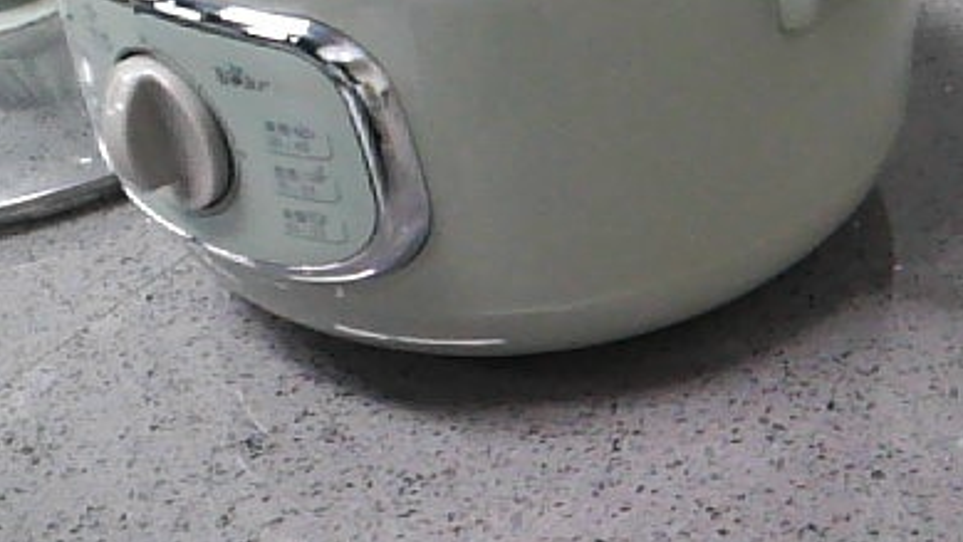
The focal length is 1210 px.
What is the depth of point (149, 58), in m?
0.288
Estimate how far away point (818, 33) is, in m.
0.298
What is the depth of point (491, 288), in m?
0.308
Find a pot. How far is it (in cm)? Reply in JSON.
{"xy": [464, 120], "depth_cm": 27.8}
